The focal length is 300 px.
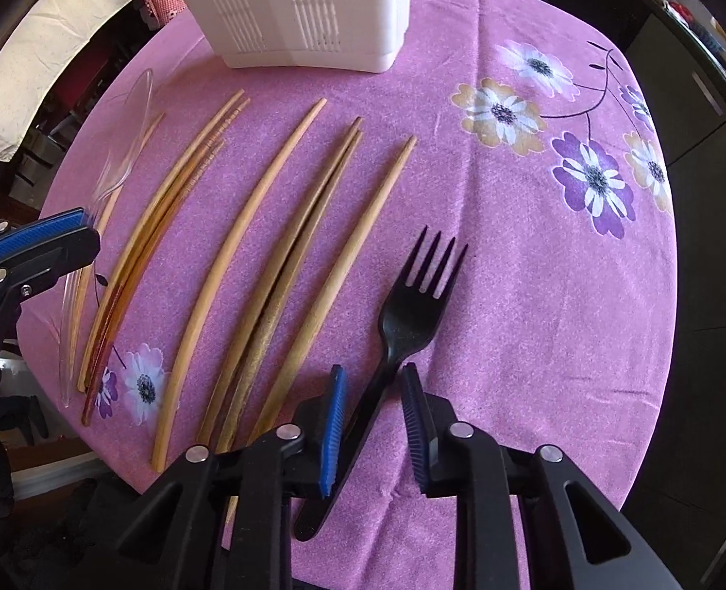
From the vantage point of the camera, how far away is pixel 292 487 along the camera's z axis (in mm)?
65

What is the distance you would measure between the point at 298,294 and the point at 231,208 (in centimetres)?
6.3

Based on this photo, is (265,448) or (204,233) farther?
(204,233)

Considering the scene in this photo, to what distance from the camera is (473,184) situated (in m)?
0.139

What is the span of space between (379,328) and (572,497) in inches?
3.99

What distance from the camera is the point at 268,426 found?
12.5cm

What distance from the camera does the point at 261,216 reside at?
0.144 metres

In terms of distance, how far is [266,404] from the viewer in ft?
0.417

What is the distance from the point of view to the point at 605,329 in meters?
0.122

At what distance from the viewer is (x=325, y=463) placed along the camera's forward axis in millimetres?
73

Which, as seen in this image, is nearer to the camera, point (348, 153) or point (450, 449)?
point (450, 449)

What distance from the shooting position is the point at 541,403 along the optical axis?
0.120 m

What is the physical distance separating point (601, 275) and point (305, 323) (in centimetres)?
15.9

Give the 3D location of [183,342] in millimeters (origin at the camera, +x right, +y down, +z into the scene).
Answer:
(-94, 24, 135)

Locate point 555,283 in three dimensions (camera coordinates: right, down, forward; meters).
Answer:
(0.097, -0.007, 0.128)

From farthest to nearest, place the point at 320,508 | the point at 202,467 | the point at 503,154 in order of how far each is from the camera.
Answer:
the point at 503,154, the point at 320,508, the point at 202,467

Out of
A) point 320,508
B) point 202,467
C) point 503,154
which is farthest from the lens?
point 503,154

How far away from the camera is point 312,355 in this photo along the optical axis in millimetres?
132

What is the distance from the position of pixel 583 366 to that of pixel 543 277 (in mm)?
52

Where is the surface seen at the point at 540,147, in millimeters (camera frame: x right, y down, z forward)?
(106, -89, 140)

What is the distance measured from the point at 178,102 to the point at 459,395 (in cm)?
27.9

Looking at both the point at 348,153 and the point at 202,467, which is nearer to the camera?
the point at 202,467
